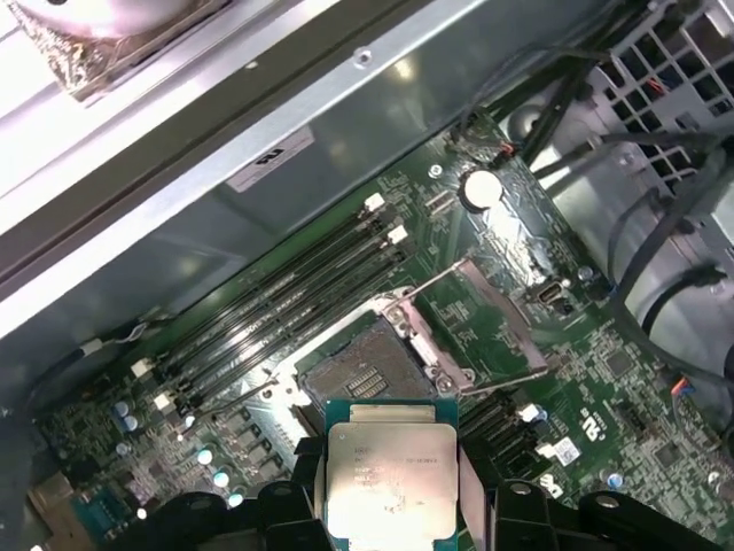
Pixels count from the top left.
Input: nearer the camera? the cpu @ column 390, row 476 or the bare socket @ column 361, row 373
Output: cpu
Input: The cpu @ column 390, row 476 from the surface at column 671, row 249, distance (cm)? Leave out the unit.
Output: 23.2
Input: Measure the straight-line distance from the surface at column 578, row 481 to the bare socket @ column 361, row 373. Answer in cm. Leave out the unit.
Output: 13.8
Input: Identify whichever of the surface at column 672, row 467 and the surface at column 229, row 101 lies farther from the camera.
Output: surface at column 672, row 467
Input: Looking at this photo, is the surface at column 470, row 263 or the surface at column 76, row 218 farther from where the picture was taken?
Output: surface at column 470, row 263
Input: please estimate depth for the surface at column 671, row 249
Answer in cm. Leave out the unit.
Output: 27.1
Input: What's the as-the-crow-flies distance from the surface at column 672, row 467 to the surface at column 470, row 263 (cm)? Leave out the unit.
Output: 16.4
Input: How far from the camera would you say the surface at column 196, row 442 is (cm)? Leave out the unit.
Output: 25.2
